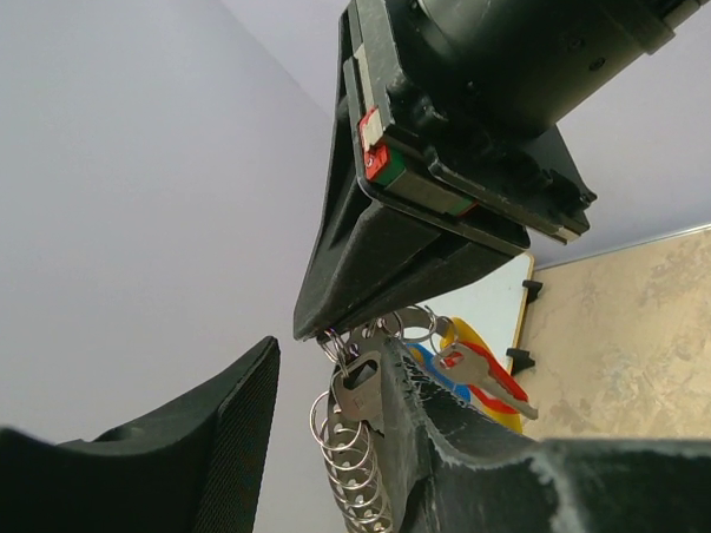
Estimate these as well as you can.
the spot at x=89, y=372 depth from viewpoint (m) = 0.57
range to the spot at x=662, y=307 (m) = 0.57
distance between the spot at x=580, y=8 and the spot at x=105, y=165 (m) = 0.67
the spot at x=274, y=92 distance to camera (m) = 0.82
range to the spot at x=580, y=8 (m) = 0.10
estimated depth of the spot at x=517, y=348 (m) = 0.70
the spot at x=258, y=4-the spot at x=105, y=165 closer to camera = spot at x=105, y=165
